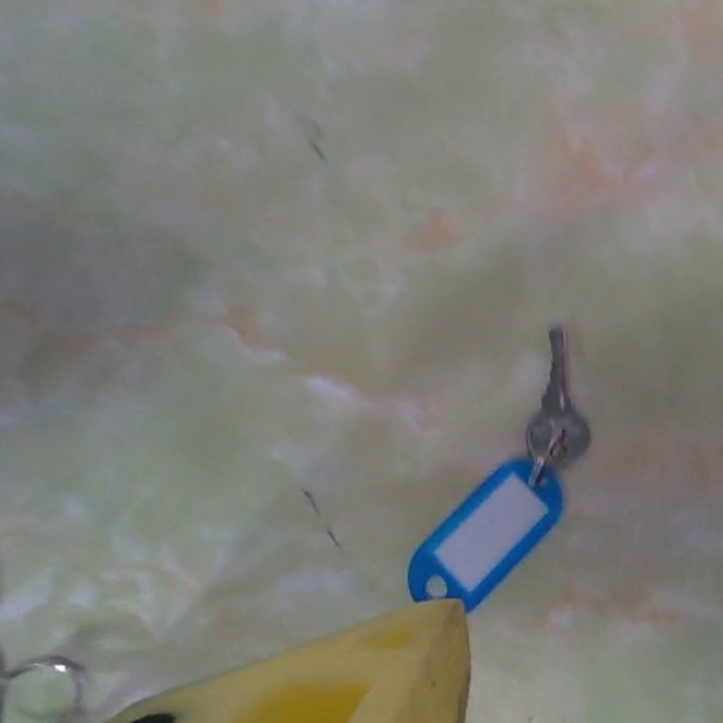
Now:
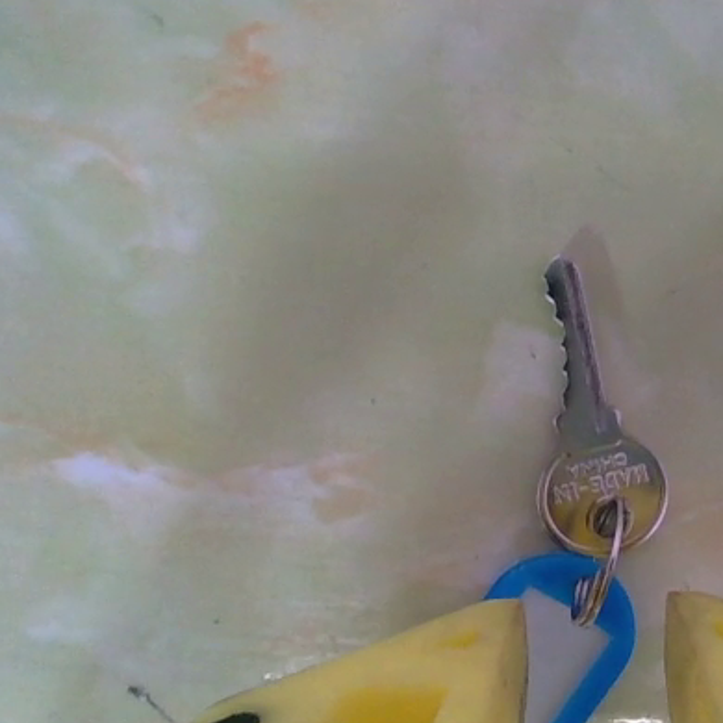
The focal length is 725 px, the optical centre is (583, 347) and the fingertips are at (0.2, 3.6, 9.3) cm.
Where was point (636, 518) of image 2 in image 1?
[572, 451]
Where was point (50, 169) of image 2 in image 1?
[344, 255]
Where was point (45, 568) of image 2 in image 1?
[286, 424]
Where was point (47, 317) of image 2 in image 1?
[322, 313]
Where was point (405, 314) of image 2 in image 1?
[481, 340]
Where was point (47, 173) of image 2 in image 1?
[342, 256]
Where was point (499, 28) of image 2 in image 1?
[549, 227]
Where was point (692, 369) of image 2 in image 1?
[612, 386]
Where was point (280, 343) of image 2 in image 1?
[422, 343]
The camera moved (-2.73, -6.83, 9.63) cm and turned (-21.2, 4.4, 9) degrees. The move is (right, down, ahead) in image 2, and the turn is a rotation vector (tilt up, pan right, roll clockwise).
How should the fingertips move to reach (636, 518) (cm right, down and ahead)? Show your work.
Match in image 1: (572, 451)
Lens distortion: small
With the camera's turn undone = (572, 451) rotated by (21.2, -4.4, -9) degrees = (510, 185)
Disparity in y = 185 − 518 = -333 px
Pixels from centre = 185 − 347 = -162 px
Depth = (focal length × move down − pixels from centre × move ahead) / disparity = (725 × (-6.83) − (-162) × 9.63) / (-333) = (-4951.75 − (-1560.06)) / (-333) = -3391.69 / (-333) = 10.2 cm
Right of the camera = (x − centre x) × depth / focal length = (636 − 583) × 10.2 / 725 = 0.7 cm
Down from the camera = (y − centre y) × depth / focal length = (518 − 347) × 10.2 / 725 = 2.4 cm
From the fingertips = (right, down, depth) − fingertips = (0.7, 2.4, 10.2) − (0.2, 3.6, 9.3) = (0.5, -1.2, 0.9) cm
Would closing now pinch that exact spot? maybe
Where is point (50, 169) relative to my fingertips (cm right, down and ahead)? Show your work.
Match in image 1: (344, 255)
Lens distortion: small
With the camera's turn undone = (344, 255) rotated by (21.2, -4.4, -9) degrees = (211, 0)
Disparity in y = 0 − 169 = -169 px
Pixels from centre = 0 − 347 = -347 px
Depth = (focal length × move down − pixels from centre × move ahead) / disparity = (725 × (-6.83) − (-347) × 9.63) / (-169) = (-4951.75 − (-3341.61)) / (-169) = -1610.14 / (-169) = 9.5 cm
Right of the camera = (x − centre x) × depth / focal length = (50 − 583) × 9.5 / 725 = -7.0 cm
Down from the camera = (y − centre y) × depth / focal length = (169 − 347) × 9.5 / 725 = -2.3 cm
From the fingertips = (right, down, depth) − fingertips = (-7.0, -2.3, 9.5) − (0.2, 3.6, 9.3) = (-7.2, -5.9, 0.2) cm
Would closing now pinch that exact spot? no
